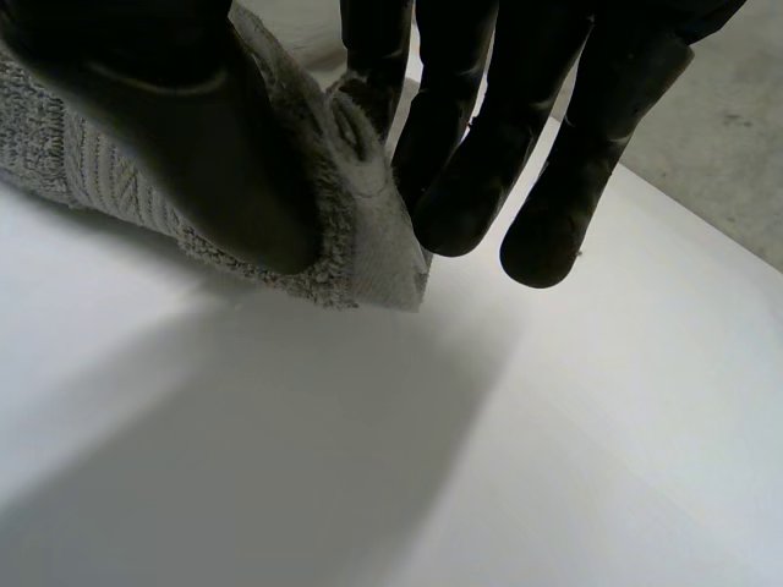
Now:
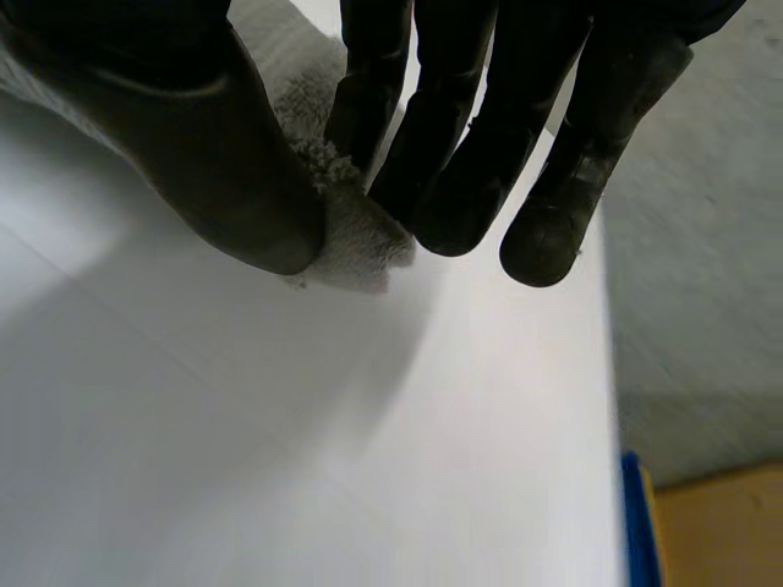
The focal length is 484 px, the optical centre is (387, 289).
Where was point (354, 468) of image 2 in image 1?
out of view
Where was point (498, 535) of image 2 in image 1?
out of view
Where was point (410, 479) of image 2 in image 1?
out of view
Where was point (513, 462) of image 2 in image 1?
out of view
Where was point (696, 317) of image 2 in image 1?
out of view
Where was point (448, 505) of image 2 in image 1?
out of view
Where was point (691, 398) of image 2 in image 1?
out of view
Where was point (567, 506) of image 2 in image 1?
out of view
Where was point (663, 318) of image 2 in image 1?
out of view
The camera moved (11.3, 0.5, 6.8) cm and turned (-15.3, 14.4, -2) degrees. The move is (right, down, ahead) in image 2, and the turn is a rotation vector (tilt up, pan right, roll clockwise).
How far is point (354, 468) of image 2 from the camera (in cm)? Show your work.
Match in image 1: out of view, so can't triangulate
Estimated depth ≈ 17.8 cm
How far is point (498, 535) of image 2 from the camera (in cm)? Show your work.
Match in image 1: out of view, so can't triangulate
Estimated depth ≈ 21.3 cm
